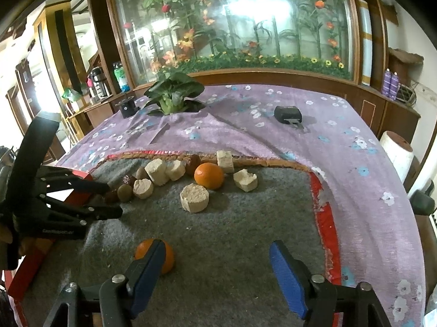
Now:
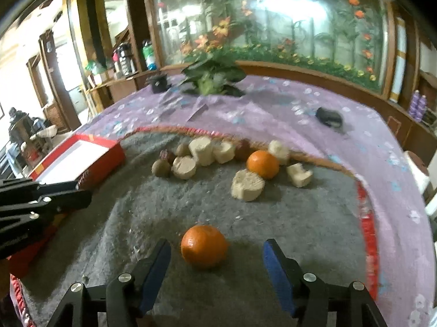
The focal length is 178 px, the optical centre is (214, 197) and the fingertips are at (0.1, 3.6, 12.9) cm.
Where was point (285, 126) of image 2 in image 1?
[238, 133]
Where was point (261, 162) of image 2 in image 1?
[204, 175]
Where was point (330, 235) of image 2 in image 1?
[279, 234]
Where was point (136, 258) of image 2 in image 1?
[108, 272]
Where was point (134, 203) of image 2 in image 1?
[105, 226]
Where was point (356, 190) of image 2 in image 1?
[309, 185]
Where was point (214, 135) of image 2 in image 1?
[171, 154]
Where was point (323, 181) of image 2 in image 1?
[273, 181]
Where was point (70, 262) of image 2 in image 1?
[59, 282]
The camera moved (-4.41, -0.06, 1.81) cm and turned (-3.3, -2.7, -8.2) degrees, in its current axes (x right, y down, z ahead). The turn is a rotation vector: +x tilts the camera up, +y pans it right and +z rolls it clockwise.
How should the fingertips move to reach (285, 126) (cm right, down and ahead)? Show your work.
Same point in image 1: (238, 133)
Lens distortion: too large to triangulate
Depth ≈ 24.2 cm
Right of the camera ≈ 11.0 cm
Down from the camera ≈ -10.9 cm
Offset = (right, down, depth) - fingertips = (11.0, -10.9, 24.2) - (0.1, 3.6, 12.9) = (10.9, -14.5, 11.3) cm
Between the fingers? no
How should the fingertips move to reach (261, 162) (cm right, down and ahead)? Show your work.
Same point in image 1: (204, 175)
Lens distortion: small
Without the rotation = (204, 175) rotated by (3.3, 2.7, 8.2) degrees = (216, 164)
Shift in x = 216 - 261 = -45 px
Pixels from centre = 216 - 214 = 2 px
Depth = (focal length * move right - pixels from centre * move ahead) / shift = (178 * (-4.41) - 2 * 1.81) / (-45) = (-784.98 - 3.62) / (-45) = -788.6 / (-45) = 17.5 cm
Right of the camera ≈ 4.8 cm
Down from the camera ≈ -3.6 cm
Offset = (right, down, depth) - fingertips = (4.8, -3.6, 17.5) - (0.1, 3.6, 12.9) = (4.7, -7.2, 4.6) cm
Between the fingers? no
